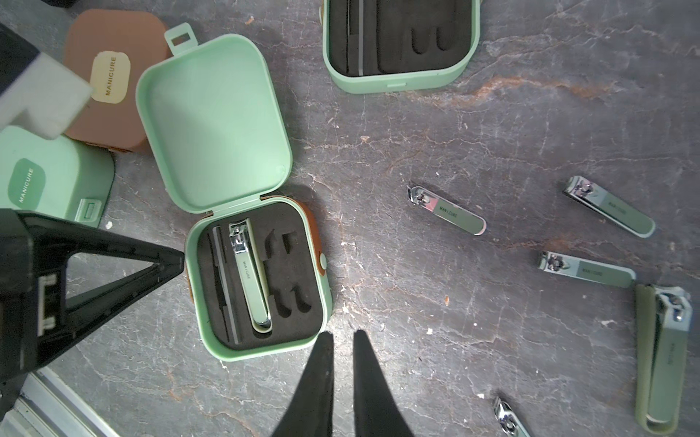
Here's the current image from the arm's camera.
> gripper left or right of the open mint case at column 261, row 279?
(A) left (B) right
(B)
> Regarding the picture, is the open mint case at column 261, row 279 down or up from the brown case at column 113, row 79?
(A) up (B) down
(B)
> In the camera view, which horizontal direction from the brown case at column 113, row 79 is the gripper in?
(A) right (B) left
(A)
